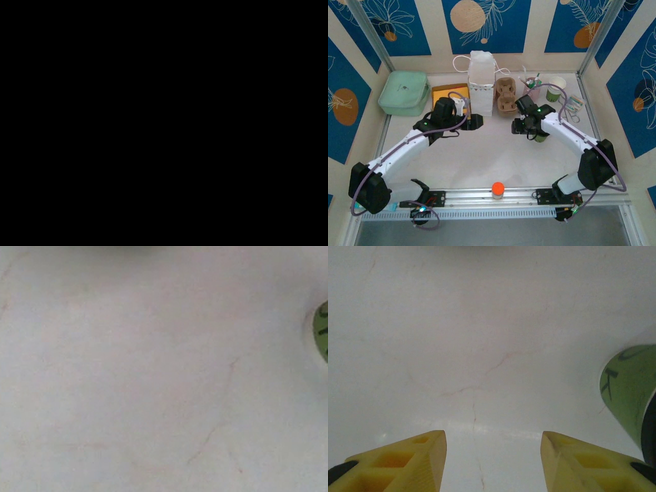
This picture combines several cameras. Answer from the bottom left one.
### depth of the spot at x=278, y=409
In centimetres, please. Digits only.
37.8

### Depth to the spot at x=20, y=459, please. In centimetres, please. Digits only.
27.4

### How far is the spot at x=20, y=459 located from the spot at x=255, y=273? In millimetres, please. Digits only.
236

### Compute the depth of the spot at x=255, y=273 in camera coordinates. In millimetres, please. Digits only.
401

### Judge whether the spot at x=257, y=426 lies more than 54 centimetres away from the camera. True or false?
False.

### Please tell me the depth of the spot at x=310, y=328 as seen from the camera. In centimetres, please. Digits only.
42.0

